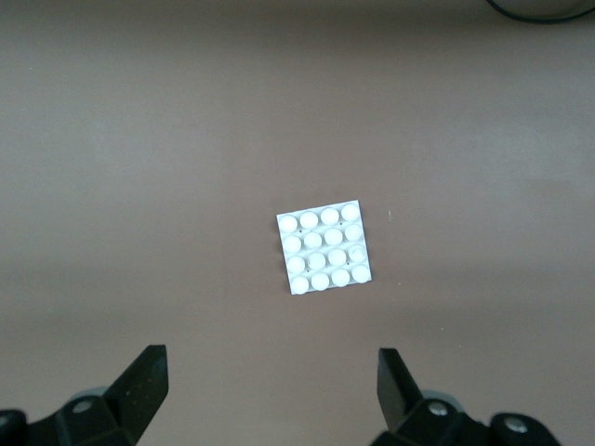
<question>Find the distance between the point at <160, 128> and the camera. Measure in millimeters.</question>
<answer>549mm</answer>
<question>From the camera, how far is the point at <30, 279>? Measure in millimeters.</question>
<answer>571mm</answer>
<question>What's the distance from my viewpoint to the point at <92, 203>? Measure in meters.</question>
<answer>0.560m</answer>
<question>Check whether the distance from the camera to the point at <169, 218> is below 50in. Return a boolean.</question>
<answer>true</answer>
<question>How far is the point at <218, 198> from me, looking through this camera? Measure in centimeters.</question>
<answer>55.7cm</answer>
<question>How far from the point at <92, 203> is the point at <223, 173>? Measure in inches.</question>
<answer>8.4in</answer>
